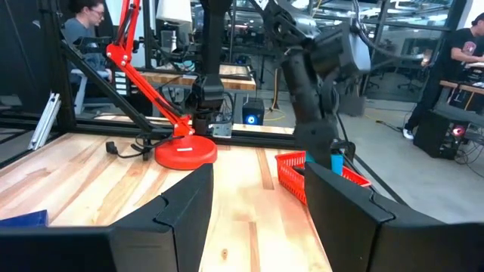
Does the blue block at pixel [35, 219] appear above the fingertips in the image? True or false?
False.
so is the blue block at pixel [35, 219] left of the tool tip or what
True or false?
True.
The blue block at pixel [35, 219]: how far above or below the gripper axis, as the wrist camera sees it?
17.5cm down.
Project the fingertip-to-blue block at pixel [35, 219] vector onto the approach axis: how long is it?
18.0cm.
